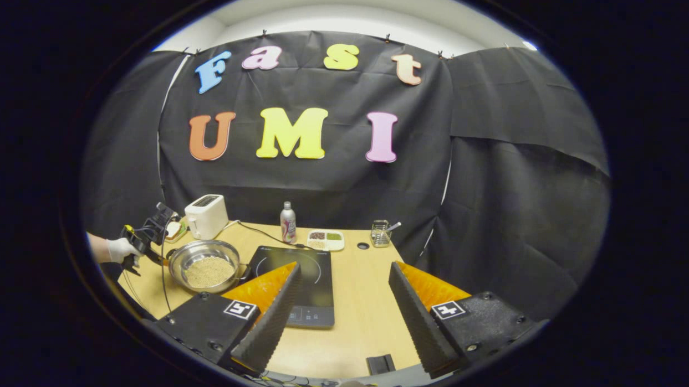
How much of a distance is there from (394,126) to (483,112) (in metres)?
0.526

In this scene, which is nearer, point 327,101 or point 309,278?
point 309,278

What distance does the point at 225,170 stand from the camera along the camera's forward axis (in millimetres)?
830

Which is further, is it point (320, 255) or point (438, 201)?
point (438, 201)

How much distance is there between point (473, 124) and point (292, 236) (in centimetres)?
113.5

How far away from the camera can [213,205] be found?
669 mm

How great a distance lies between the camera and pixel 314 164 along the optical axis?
0.944 meters

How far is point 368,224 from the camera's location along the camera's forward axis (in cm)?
105.7

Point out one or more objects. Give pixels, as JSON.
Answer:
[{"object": "induction cooktop", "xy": [298, 282]}]

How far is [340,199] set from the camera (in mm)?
1004

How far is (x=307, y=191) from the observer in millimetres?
972

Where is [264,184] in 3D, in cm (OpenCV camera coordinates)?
(-44.4, -5.7, 91.5)

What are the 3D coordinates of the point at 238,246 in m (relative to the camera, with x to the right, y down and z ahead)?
(-0.458, 0.255, 0.643)

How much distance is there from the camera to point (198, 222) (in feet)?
1.843

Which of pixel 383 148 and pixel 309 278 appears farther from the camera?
pixel 383 148

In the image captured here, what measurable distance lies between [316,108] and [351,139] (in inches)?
11.00

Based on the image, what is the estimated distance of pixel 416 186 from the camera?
1.013m
